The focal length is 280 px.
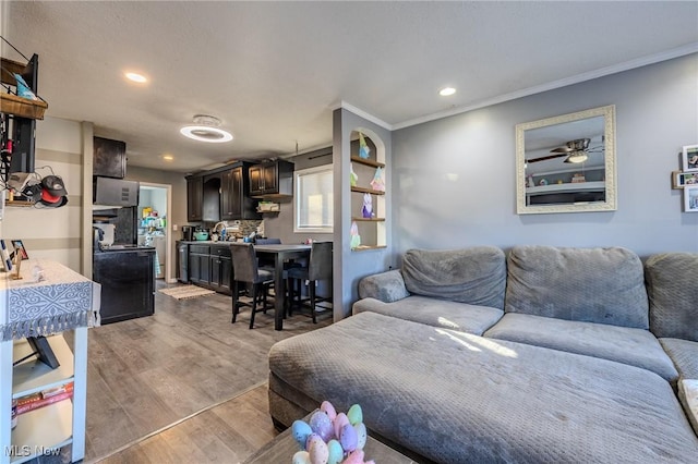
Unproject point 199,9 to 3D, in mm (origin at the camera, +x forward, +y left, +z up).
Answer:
(1600, 850, 1264)

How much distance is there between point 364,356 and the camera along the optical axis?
4.74 ft

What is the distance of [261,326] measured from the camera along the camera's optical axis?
3328mm

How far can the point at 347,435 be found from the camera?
78 centimetres

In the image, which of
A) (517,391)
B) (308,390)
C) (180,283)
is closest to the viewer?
(517,391)

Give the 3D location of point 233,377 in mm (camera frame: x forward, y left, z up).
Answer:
(2193, 894, -1132)

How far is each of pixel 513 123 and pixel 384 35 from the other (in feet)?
5.24

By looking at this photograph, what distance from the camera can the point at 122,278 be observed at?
11.7 ft

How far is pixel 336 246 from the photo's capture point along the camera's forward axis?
2859mm

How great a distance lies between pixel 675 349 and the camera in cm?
156

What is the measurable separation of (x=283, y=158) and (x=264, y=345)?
10.8 ft

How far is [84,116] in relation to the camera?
3.11 meters

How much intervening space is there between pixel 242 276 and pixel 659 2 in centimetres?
388

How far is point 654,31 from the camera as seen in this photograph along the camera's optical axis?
182 centimetres

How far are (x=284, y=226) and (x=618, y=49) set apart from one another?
448 cm

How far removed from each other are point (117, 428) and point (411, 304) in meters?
2.12

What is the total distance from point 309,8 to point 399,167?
2.10 metres

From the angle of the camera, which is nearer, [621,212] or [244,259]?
[621,212]

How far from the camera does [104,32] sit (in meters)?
1.78

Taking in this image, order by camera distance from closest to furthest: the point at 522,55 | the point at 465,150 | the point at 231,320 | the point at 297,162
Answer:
the point at 522,55 → the point at 465,150 → the point at 231,320 → the point at 297,162

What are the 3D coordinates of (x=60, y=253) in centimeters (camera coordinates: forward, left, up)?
(317, 324, -24)

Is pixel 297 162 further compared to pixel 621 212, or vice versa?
pixel 297 162

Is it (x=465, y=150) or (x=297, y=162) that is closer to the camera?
(x=465, y=150)
